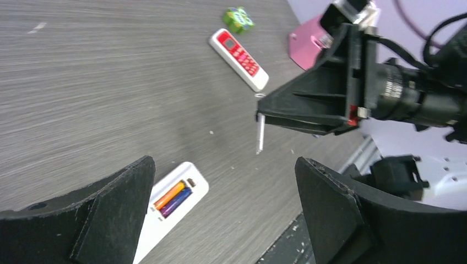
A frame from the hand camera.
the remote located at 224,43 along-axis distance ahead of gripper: 32.4 cm
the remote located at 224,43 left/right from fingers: Left: 1.3 cm
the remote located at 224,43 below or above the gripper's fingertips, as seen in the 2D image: Above
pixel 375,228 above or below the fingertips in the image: Below
